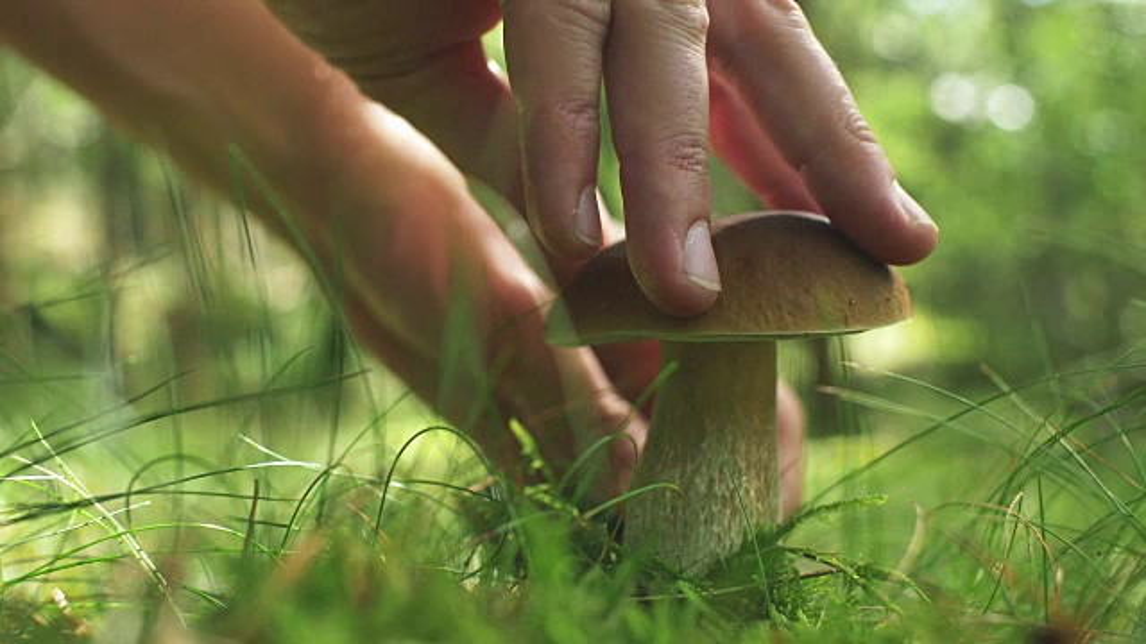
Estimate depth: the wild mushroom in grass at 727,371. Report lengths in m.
0.336
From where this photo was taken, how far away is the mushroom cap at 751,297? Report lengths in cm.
30.4
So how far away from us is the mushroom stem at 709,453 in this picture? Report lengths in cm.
33.7
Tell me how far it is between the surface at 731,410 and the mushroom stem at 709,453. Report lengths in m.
0.011
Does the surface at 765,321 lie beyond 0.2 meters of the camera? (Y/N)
Y
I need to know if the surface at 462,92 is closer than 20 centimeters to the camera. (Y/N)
N
